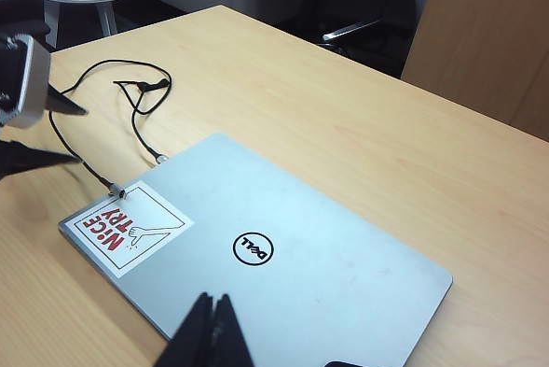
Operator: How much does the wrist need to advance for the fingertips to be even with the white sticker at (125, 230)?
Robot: 9.9 in
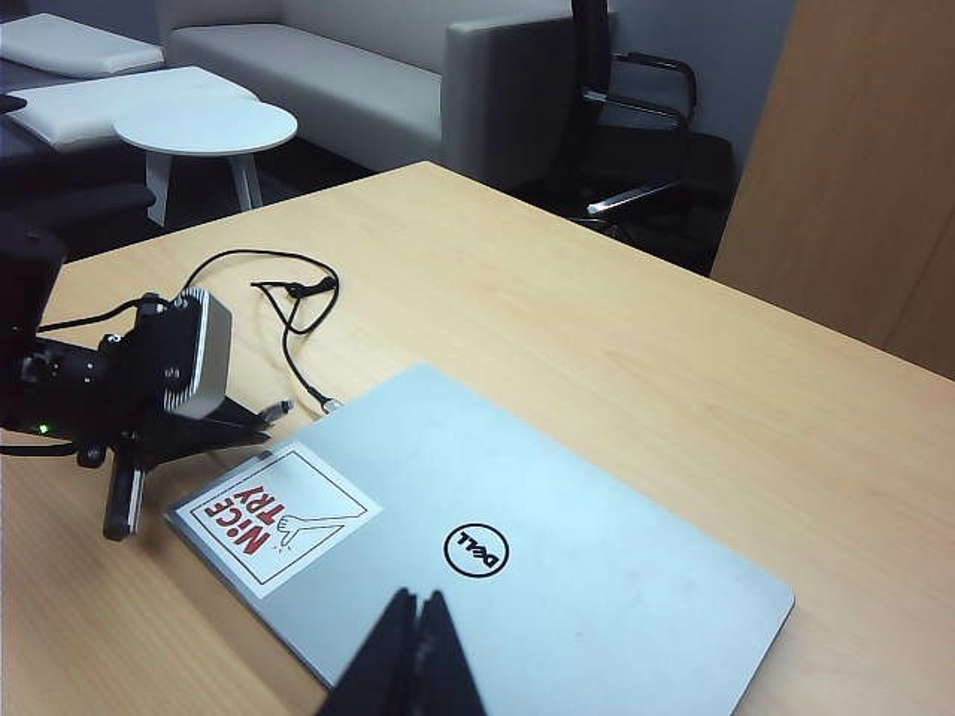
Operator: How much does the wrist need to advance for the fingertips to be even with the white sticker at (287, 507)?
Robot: 10.0 in
